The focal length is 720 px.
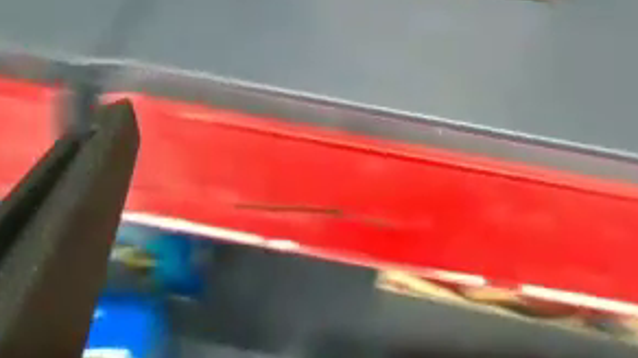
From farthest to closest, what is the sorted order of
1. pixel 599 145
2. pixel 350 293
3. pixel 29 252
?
pixel 350 293
pixel 599 145
pixel 29 252

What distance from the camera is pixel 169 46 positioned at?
0.217m

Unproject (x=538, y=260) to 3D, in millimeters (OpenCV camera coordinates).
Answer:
(65, 24, 208)

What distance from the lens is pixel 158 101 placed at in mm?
213

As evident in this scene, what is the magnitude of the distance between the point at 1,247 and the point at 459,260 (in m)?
0.148

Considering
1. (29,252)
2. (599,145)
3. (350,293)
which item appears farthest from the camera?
(350,293)

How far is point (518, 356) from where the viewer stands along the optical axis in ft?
1.793

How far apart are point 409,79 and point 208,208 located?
7.4 cm

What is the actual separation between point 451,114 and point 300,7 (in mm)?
63

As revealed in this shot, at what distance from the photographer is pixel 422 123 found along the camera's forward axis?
7.88 inches

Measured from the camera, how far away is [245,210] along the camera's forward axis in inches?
8.77

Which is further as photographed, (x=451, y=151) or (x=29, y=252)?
(x=451, y=151)

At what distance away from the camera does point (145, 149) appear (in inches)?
8.65

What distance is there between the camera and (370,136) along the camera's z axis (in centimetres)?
20.4

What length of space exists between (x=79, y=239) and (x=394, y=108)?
0.394 ft

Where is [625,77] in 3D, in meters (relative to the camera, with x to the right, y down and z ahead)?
(0.094, -0.031, 0.212)

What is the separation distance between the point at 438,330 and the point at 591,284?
361 millimetres

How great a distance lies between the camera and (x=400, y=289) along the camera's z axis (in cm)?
58.2

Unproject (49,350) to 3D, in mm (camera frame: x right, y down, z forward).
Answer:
(-32, 21, 89)

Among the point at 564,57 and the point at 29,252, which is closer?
the point at 29,252

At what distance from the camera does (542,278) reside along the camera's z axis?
0.210 metres

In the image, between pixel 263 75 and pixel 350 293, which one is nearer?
pixel 263 75

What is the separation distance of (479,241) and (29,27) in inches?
5.93
